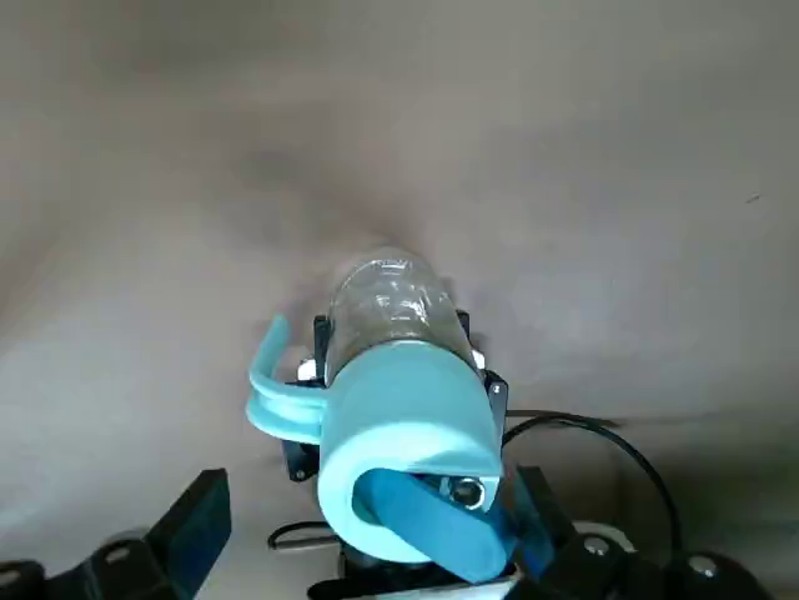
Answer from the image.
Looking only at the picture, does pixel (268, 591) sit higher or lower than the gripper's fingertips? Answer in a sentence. In the picture, pixel (268, 591) appears lower than the gripper's fingertips.
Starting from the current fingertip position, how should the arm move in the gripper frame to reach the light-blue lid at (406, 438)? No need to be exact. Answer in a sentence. Head 10 millimetres right, 20 millimetres up and 22 millimetres back.
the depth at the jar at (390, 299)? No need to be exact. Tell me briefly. Maybe 228 millimetres.
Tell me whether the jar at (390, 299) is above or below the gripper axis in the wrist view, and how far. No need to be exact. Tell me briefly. Estimate: 47 millimetres up.
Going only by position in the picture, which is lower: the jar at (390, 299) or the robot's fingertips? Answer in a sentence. The robot's fingertips are lower in the picture.
